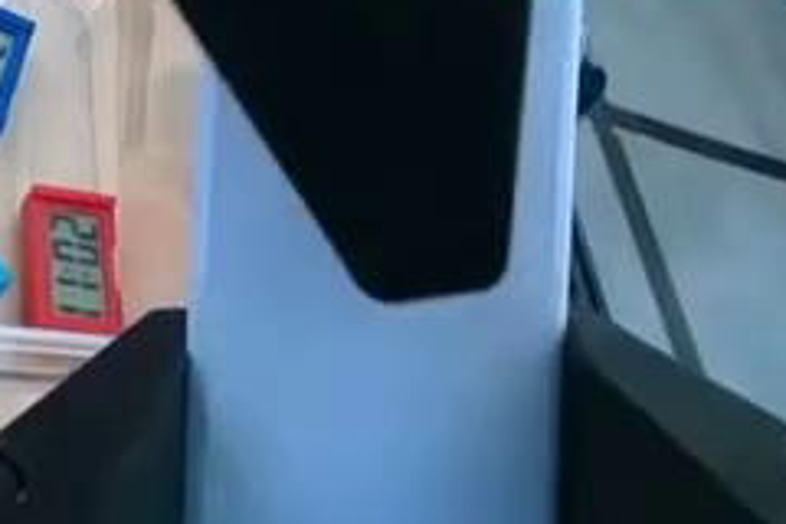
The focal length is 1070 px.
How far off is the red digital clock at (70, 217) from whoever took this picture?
About 41.7 centimeters
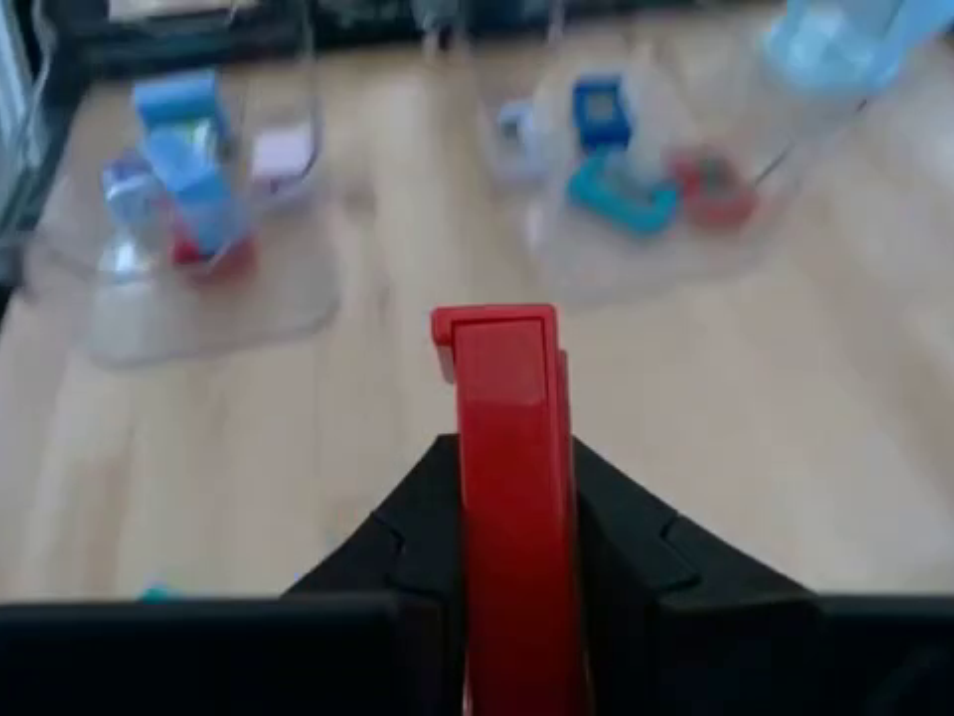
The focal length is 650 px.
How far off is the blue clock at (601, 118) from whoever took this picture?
About 45.6 centimeters
